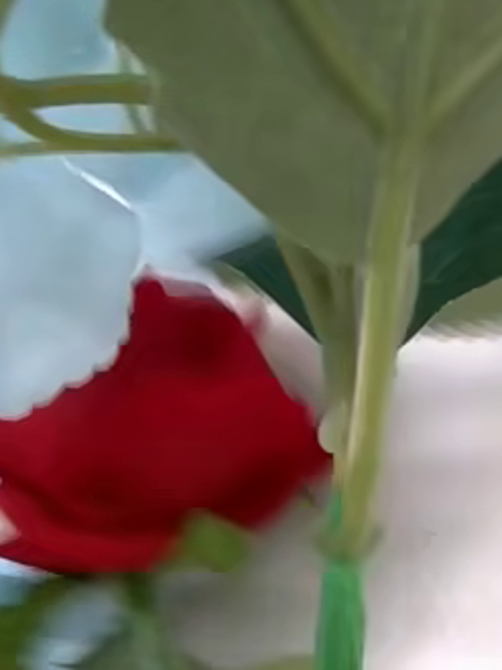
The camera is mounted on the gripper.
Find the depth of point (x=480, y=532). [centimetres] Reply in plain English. From where the picture was taken, point (x=480, y=532) is about 16.5 centimetres away.
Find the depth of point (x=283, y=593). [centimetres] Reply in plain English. From where the picture was taken, point (x=283, y=593) is about 18.7 centimetres away.
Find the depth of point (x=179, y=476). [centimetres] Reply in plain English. From where the picture was taken, point (x=179, y=476) is about 16.3 centimetres away.
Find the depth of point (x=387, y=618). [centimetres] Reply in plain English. From where the picture was taken, point (x=387, y=618) is about 17.2 centimetres away.
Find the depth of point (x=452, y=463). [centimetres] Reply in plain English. From where the picture was taken, point (x=452, y=463) is about 17.1 centimetres away.
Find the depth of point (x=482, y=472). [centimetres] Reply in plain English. From where the picture was taken, point (x=482, y=472) is about 16.7 centimetres away.
